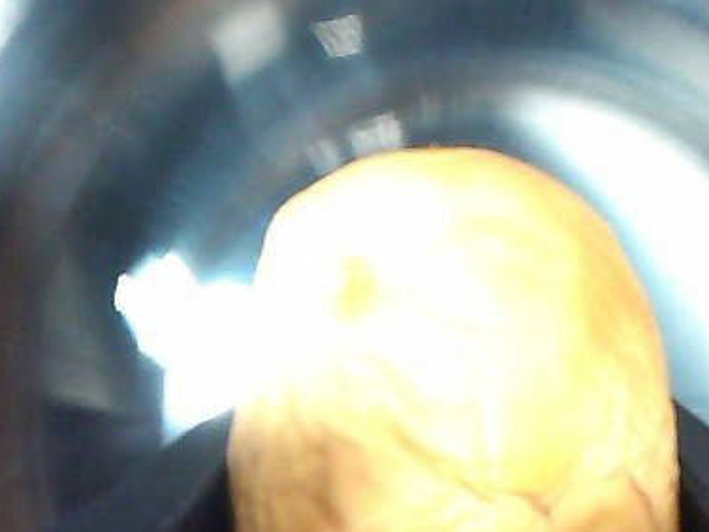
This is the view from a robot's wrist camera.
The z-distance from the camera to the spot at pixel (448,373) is 8.5 centimeters.
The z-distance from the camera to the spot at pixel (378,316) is 8.9 centimeters.
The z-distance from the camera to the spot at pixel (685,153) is 16.3 centimeters.
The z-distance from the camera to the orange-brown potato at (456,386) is 8.4 centimeters.
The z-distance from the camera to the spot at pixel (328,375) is 8.9 centimeters.
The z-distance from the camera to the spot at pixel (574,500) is 8.3 centimeters.
